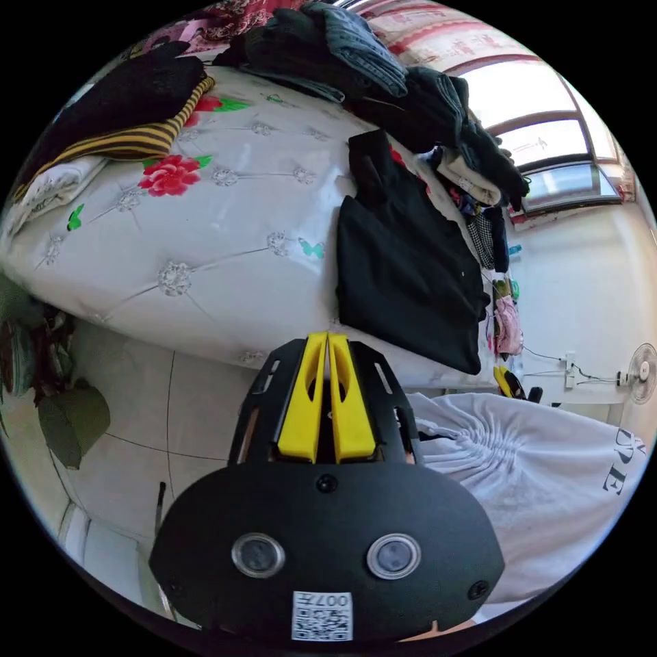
How far from the camera would you say point [267, 235] is? (Unit: cm) A rough figure will do. Tell me briefly.
About 23 centimeters from the camera.

between point [218, 276] and point [401, 376] which is further from camera
Answer in a sentence.
Point [401, 376], it's more distant.

Say the depth of point [339, 236]. (Unit: cm) A rough figure will do. Tell me briefly.
29 centimeters, roughly.

the depth at point [417, 258]? (Unit: cm) A rough figure will do. Tell me briefly.
Close to 42 centimeters.

how far between point [417, 258] and point [267, 235]
(Unit: cm) A rough figure will do. Tell me briefly.
Somewhere around 35 centimeters.

From the camera's point of view, is point [313, 187] more than 11 centimeters away? Reply YES or NO.
YES

Taking depth into account, what's the distance between point [401, 376] and point [313, 187]? (Unit: cm) A rough figure will do. Tell me briefly.
~40 centimeters

